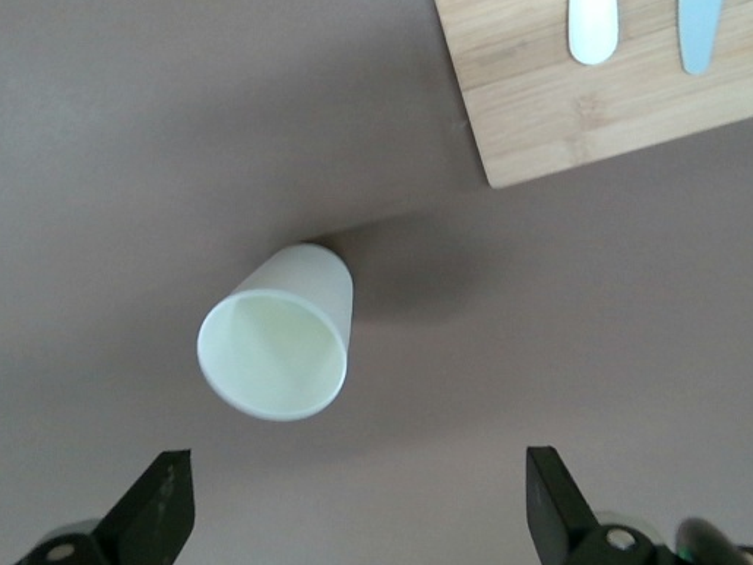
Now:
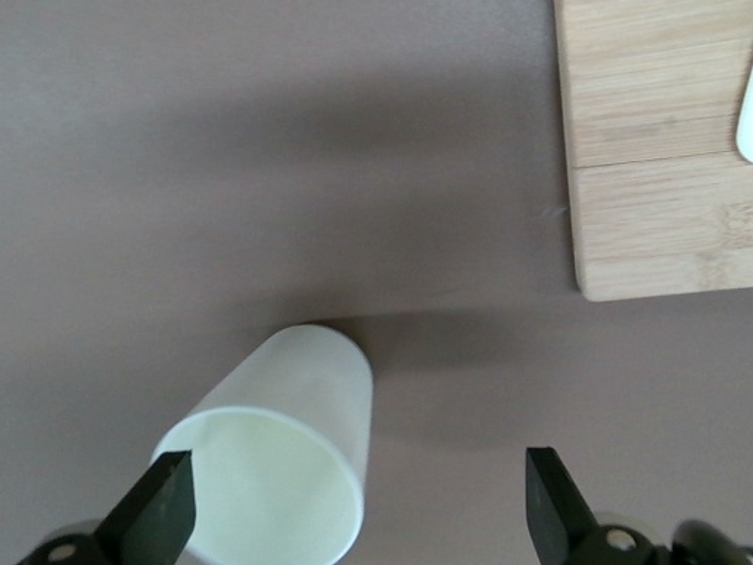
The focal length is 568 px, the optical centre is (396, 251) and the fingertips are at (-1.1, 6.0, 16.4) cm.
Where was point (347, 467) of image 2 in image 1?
[332, 325]
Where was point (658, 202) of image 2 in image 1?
[527, 105]
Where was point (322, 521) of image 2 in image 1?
[323, 376]
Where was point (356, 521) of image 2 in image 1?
[343, 365]
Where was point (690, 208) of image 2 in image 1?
[551, 105]
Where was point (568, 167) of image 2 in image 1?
[460, 91]
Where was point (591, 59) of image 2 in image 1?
[457, 8]
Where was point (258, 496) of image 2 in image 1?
[274, 368]
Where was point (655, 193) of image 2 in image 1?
[524, 99]
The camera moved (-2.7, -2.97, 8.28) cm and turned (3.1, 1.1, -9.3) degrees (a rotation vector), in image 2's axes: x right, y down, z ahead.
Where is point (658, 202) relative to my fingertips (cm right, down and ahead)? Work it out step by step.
In image 1: (527, 105)
Lens distortion: small
Without the rotation = (527, 105) rotated by (-3.1, -1.1, 9.3) degrees = (533, 160)
Shift in x = 533 − 658 = -125 px
Pixels from centre = 533 − 396 = 137 px
Depth = (focal length × move right − pixels from centre × move ahead) / shift = (568 × (-2.7) − 137 × 8.28) / (-125) = (-1533.6 − 1134.36) / (-125) = -2667.96 / (-125) = 21.3 cm
Right of the camera = (x − centre x) × depth / focal length = (658 − 396) × 21.3 / 568 = 9.8 cm
Down from the camera = (y − centre y) × depth / focal length = (202 − 251) × 21.3 / 568 = -1.8 cm
Offset = (right, down, depth) − fingertips = (9.8, -1.8, 21.3) − (-1.1, 6.0, 16.4) = (10.9, -7.8, 4.9) cm
If I closed now, would that point be between the fingertips? no
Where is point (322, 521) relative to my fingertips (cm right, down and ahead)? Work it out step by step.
In image 1: (323, 376)
Lens distortion: small
Without the rotation = (323, 376) rotated by (-3.1, -1.1, 9.3) degrees = (289, 394)
Shift in y = 394 − 521 = -127 px
Pixels from centre = 394 − 251 = 143 px
Depth = (focal length × move down − pixels from centre × move ahead) / shift = (568 × (-2.97) − 143 × 8.28) / (-127) = (-1686.96 − 1184.04) / (-127) = -2871 / (-127) = 22.6 cm
Right of the camera ≈ -3.0 cm
Down from the camera ≈ 10.9 cm
Offset = (right, down, depth) − fingertips = (-3.0, 10.9, 22.6) − (-1.1, 6.0, 16.4) = (-1.9, 4.9, 6.2) cm
If I closed now, would that point be between the fingertips? no
